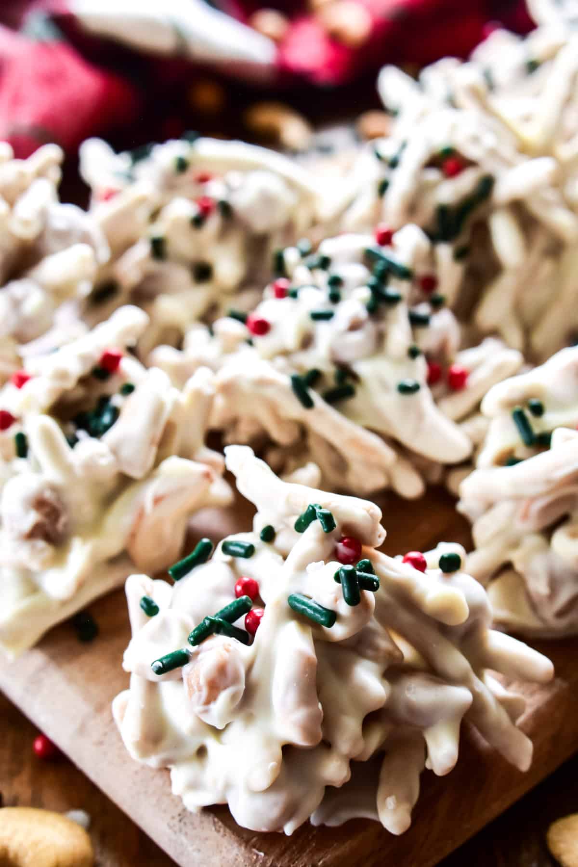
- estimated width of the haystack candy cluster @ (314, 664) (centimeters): 5
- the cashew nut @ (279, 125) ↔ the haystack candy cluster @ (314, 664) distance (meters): 0.25
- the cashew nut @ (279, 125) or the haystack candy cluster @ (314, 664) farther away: cashew nut
